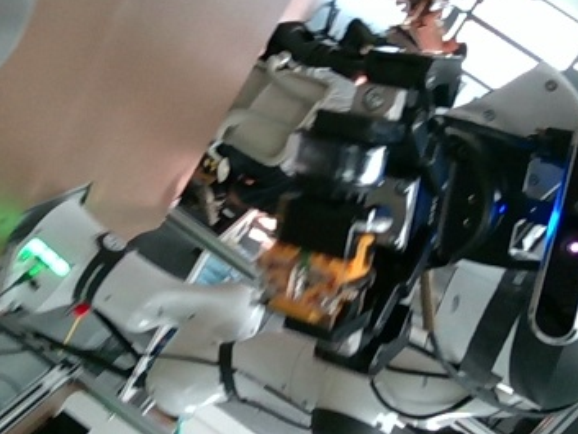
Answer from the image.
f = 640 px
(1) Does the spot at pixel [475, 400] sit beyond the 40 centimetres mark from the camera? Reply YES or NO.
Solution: YES
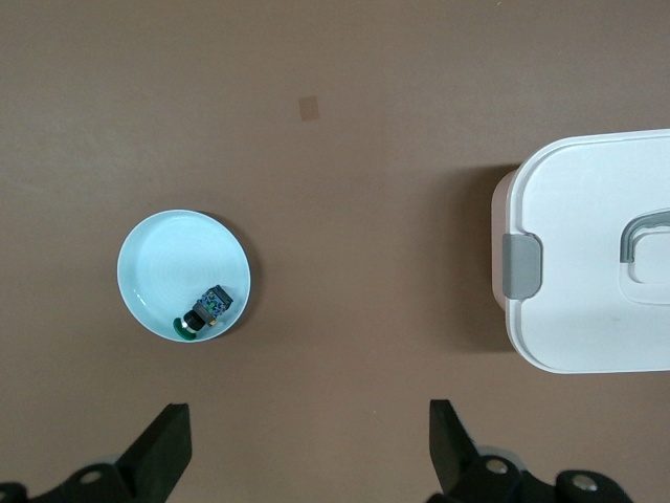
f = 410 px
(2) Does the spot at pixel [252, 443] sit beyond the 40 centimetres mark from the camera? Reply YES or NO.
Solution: YES
